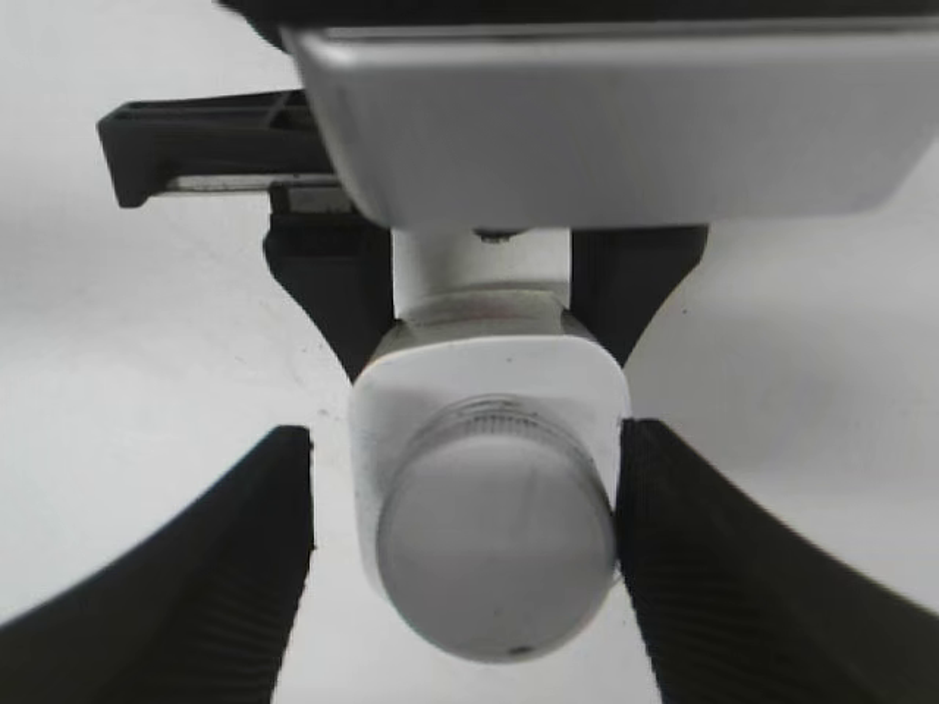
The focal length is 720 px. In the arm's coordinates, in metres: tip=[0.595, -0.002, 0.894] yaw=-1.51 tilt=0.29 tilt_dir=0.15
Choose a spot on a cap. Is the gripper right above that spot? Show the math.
Cap: pixel (496, 546)
Spot straight below the gripper: (465, 476)
Offset right in the image ≈ 0.005 m
Offset up in the image ≈ -0.008 m
Image right, in the arm's axes = (cos(yaw), sin(yaw)) = (cos(-1.51), sin(-1.51)) = (0.061, -0.998)
Image up, in the arm's axes = (-sin(yaw), cos(yaw)) = (0.998, 0.061)
Move = offset right * image right + offset up * image up = 0.005 * (0.061, -0.998) + (-0.008) * (0.998, 0.061) = (-0.008, -0.005) m
New position = tip + move = (0.595, -0.002) + (-0.008, -0.005) = (0.587, -0.007) m
Length of the move = sqrt((-0.008)^2 + (-0.005)^2) = 0.009 m
Lined up (within 0.02 m)? 0.009 < 0.02, so yes
